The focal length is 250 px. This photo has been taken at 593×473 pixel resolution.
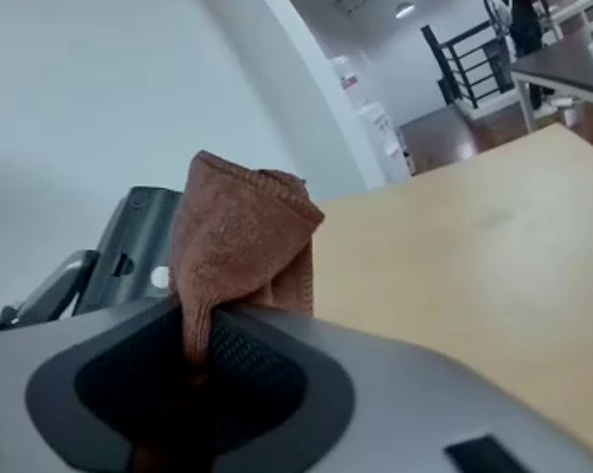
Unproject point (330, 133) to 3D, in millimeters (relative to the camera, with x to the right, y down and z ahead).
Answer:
(202, -535, 1331)

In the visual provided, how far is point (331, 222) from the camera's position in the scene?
2.683 ft

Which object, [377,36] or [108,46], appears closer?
[108,46]

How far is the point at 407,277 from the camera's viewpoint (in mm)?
496

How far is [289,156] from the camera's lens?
132.1cm

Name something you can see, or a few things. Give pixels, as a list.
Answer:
- cloth (244,227)
- counter (504,245)

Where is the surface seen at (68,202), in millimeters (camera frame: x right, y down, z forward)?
(-516, -51, 425)

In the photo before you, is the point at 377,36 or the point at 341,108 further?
the point at 377,36

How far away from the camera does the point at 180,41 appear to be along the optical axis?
2.532 ft

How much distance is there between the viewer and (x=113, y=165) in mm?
527

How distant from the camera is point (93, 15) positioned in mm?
436

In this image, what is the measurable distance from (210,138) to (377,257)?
682mm

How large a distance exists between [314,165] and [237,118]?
0.575m

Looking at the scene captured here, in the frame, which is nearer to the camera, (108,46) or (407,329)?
(407,329)

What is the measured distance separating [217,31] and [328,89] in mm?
696

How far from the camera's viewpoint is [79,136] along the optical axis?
44.4 centimetres

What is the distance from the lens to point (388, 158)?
6.789 ft

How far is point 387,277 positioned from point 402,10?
223.26 inches
